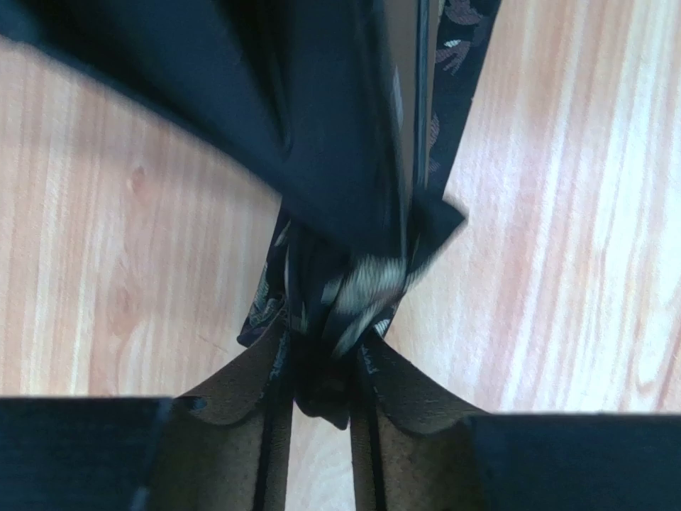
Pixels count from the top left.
Next, the distance between pixel x=581, y=343 and pixel x=75, y=294.
[A] 18.4 centimetres [B] 4.6 centimetres [C] 36.9 centimetres [D] 9.2 centimetres
Answer:
A
Relative to pixel x=678, y=81, how far back does pixel x=5, y=269 sit?
[A] 19.9 centimetres [B] 9.8 centimetres [C] 2.4 centimetres [D] 4.8 centimetres
Answer:
C
What's the z-distance of pixel x=581, y=343 from the camera?
[A] 15.8 centimetres [B] 29.5 centimetres
Answer:
A
